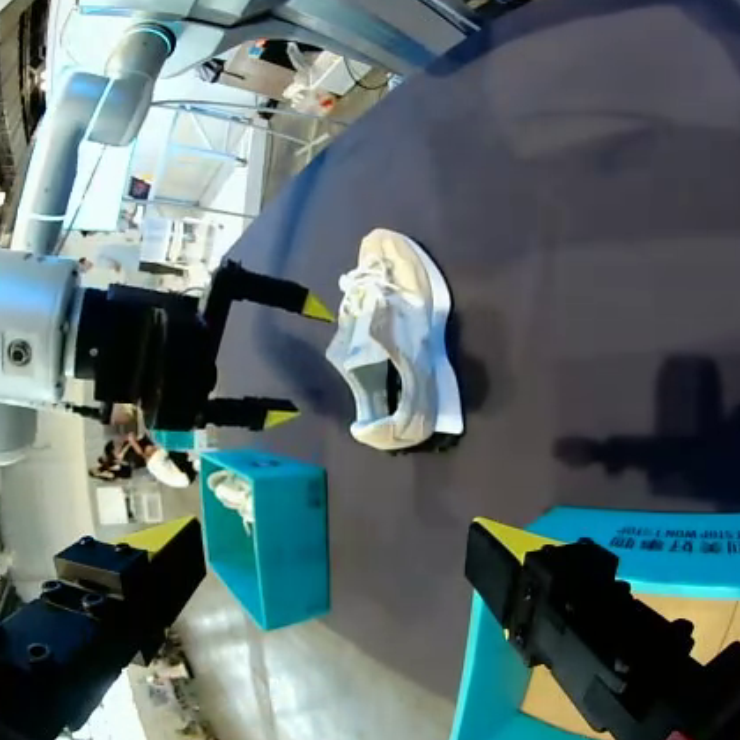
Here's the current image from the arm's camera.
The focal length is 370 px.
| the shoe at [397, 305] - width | 135 mm. |
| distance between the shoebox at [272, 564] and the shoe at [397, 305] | 462 mm. |
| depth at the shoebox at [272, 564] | 572 mm. |
